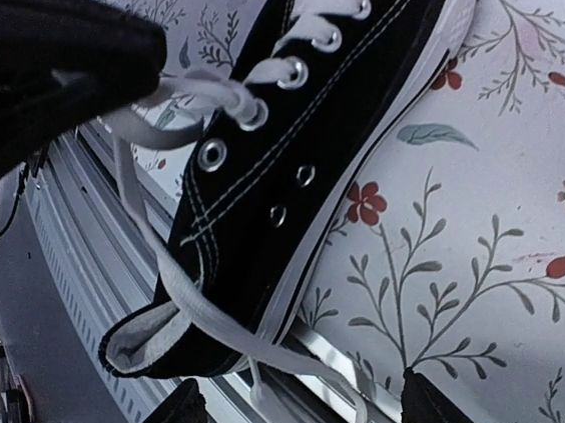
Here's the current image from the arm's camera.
Looking at the spot at pixel <256, 115> and the spot at pixel <146, 245>, the camera sits closer to the spot at pixel <256, 115>.
The distance of the spot at pixel <335, 178> from the spot at pixel <212, 40> is about 0.144 m.
The distance between the lens and the spot at pixel <376, 393> is 0.121 m.
The Euclidean distance from the spot at pixel <393, 34> to the spot at pixel <253, 151> measures 0.060 m.
The 3D distance between the spot at pixel <376, 393> and the spot at pixel <256, 115> comes to 0.113 m.
Between the spot at pixel <253, 151> and the spot at pixel <212, 40>, the greater distance from the camera belongs to the spot at pixel <212, 40>.
